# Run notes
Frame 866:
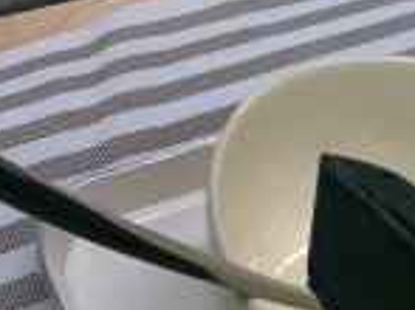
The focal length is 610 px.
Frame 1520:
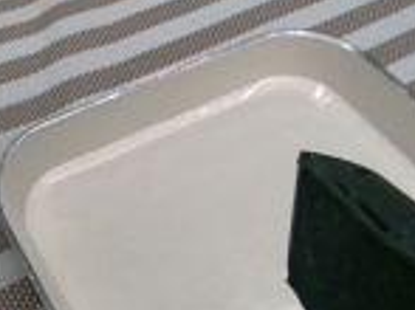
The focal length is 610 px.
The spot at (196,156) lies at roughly 23 centimetres from the camera.
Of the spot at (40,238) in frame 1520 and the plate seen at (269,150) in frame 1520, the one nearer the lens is the spot at (40,238) in frame 1520.
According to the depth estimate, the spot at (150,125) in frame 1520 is 23 centimetres from the camera.
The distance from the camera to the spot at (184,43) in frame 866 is 30 centimetres.
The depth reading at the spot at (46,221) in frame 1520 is 20 centimetres.
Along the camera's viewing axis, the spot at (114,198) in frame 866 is 22 centimetres out.
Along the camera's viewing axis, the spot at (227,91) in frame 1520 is 25 centimetres out.
